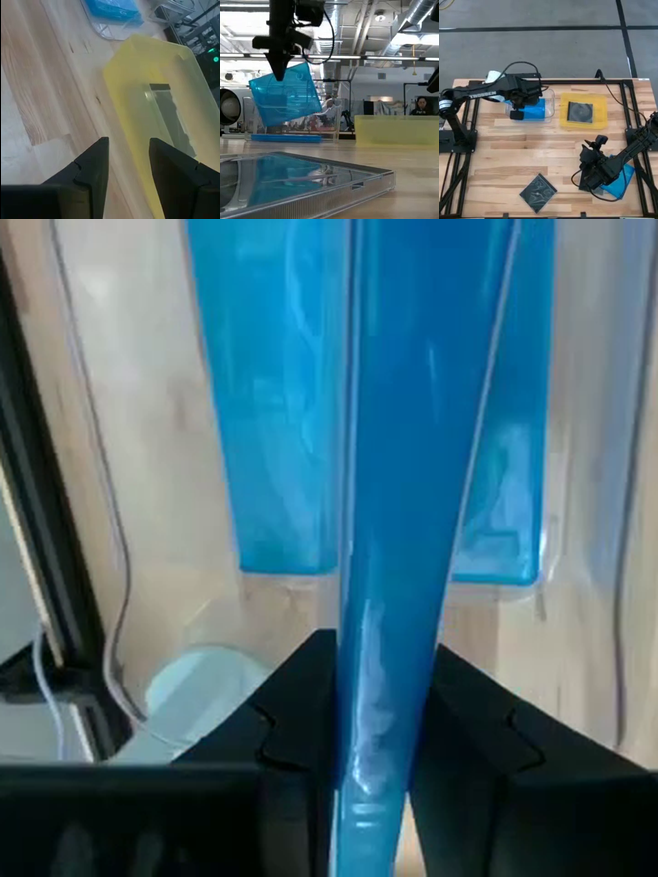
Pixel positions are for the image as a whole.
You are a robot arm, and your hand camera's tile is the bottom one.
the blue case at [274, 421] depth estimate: 0.253 m
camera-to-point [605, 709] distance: 0.277 m
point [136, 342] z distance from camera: 0.272 m
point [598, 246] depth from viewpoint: 0.208 m
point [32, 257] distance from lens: 0.270 m
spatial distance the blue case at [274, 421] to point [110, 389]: 0.092 m
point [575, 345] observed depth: 0.222 m
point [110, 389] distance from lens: 0.285 m
